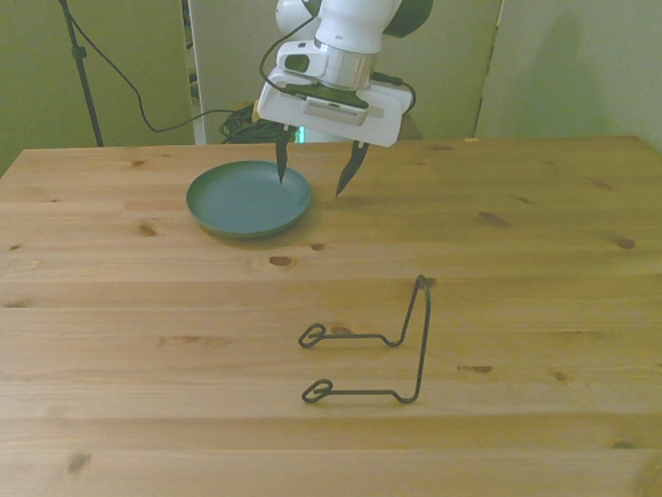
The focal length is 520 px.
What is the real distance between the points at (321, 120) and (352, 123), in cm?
4.2
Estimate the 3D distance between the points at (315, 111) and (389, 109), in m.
0.099
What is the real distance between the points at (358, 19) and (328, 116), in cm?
14.0
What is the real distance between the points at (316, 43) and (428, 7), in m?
0.177
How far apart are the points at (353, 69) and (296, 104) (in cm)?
9.6
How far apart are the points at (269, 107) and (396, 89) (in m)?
0.172
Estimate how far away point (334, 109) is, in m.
0.706
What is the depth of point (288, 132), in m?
0.740
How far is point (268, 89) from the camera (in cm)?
70.2
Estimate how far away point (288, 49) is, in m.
0.690
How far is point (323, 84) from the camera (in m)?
0.689
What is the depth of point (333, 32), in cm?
64.3
